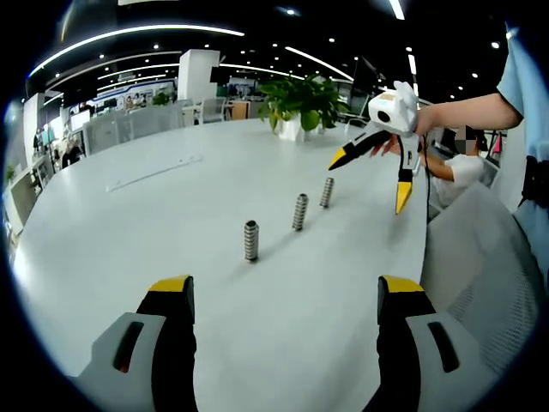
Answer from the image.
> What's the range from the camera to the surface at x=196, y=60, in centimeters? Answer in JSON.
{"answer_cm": 371.2}
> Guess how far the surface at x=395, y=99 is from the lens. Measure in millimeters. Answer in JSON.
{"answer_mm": 197}
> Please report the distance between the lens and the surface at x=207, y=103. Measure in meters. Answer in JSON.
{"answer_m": 2.565}
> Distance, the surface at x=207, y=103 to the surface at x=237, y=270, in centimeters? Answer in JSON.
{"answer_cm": 316.2}
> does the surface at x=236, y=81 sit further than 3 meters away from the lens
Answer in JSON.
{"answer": true}
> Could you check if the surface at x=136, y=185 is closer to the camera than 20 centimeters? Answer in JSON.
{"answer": false}
